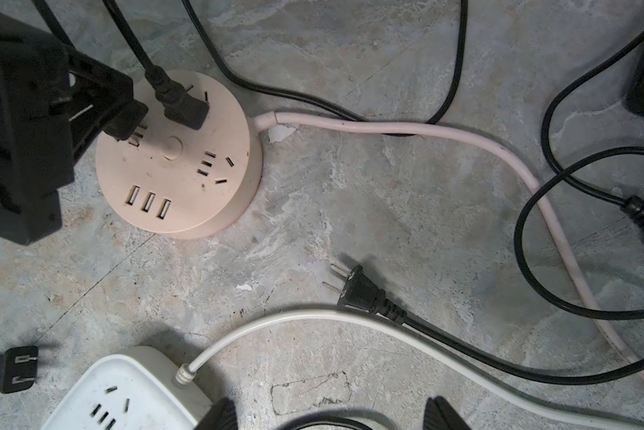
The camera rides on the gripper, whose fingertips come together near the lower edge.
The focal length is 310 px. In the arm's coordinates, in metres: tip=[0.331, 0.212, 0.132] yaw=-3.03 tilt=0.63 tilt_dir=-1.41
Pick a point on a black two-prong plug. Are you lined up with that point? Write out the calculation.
Black two-prong plug: at (361, 296)
Going straight down, the gripper lands at: (332, 348)
Offset right in the picture ≈ 0.020 m
Offset up in the picture ≈ 0.034 m
Picture right, in the arm's axes = (cos(yaw), sin(yaw)) = (cos(-3.03), sin(-3.03)) = (-0.994, -0.111)
Picture up, in the arm's axes = (-sin(yaw), cos(yaw)) = (0.111, -0.994)
Move = offset right · picture right + offset up · picture up = 0.020 · (-0.994, -0.111) + 0.034 · (0.111, -0.994) = (-0.016, -0.036) m
Goal = tip + move = (0.331, 0.212) + (-0.016, -0.036) = (0.315, 0.176) m
Distance to move = √((-0.016)² + (-0.036)²) = 0.039 m
Lined up (within 0.02 m)? 0.039 ≥ 0.02, so no
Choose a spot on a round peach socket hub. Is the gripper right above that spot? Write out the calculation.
Round peach socket hub: at (178, 177)
Going straight down, the gripper lands at: (332, 348)
Offset right in the picture ≈ -0.103 m
Offset up in the picture ≈ 0.106 m
Picture right, in the arm's axes = (cos(yaw), sin(yaw)) = (cos(-3.03), sin(-3.03)) = (-0.994, -0.111)
Picture up, in the arm's axes = (-sin(yaw), cos(yaw)) = (0.111, -0.994)
Move = offset right · picture right + offset up · picture up = -0.103 · (-0.994, -0.111) + 0.106 · (0.111, -0.994) = (0.114, -0.094) m
Goal = tip + move = (0.331, 0.212) + (0.114, -0.094) = (0.445, 0.118) m
Distance to move = √(0.114² + (-0.094)²) = 0.148 m
Lined up (within 0.02 m)? 0.148 ≥ 0.02, so no
